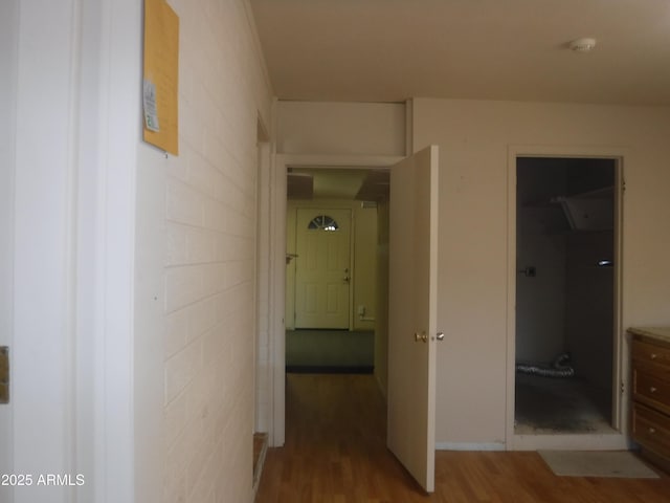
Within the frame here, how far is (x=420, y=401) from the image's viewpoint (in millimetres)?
2281

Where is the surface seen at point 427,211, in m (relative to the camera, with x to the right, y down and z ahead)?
(0.52, -0.23, 2.21)

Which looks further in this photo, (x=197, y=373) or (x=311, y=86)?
(x=311, y=86)

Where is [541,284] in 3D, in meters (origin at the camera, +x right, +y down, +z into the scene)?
(2.38, 0.38, 4.52)

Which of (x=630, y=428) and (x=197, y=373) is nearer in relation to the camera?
(x=197, y=373)

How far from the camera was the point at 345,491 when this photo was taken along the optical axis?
223 cm

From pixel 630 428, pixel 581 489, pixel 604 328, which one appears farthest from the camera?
pixel 604 328

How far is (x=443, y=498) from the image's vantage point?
2195 millimetres

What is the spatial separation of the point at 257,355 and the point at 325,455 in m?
0.81

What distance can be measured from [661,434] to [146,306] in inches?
125

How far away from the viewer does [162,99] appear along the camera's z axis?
76 cm

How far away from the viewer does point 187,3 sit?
94 centimetres

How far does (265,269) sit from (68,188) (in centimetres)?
214

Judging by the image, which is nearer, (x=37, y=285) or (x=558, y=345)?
(x=37, y=285)

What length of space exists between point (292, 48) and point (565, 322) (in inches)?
166

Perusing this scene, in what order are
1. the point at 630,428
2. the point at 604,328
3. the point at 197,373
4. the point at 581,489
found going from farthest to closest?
1. the point at 604,328
2. the point at 630,428
3. the point at 581,489
4. the point at 197,373

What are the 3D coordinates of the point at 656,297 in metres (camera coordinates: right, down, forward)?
(2.29, 0.32, 2.79)

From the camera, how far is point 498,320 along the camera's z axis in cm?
276

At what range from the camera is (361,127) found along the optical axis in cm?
284

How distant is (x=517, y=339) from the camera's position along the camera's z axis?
179 inches

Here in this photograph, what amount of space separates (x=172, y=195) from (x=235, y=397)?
38.8 inches

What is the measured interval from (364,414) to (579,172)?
11.4ft

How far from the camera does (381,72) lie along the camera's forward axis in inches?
93.0
